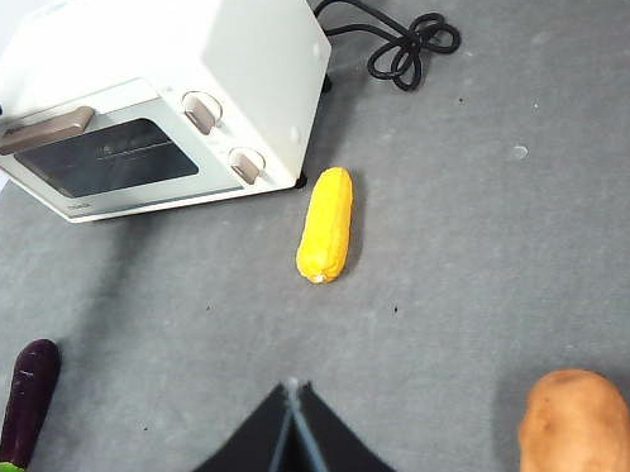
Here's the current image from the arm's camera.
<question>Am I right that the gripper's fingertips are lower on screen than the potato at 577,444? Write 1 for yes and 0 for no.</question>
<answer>0</answer>
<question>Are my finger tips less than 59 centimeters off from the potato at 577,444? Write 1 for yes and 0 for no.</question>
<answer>1</answer>
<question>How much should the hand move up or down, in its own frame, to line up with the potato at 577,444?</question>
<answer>12.9 centimeters down</answer>
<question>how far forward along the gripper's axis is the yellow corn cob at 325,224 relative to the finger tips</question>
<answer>approx. 40.2 centimeters</answer>
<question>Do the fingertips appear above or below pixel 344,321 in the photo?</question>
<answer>below</answer>
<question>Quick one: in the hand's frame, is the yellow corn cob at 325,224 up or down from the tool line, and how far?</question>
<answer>6.6 centimeters down</answer>
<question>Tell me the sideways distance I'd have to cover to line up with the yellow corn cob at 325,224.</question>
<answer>2.8 centimeters right</answer>
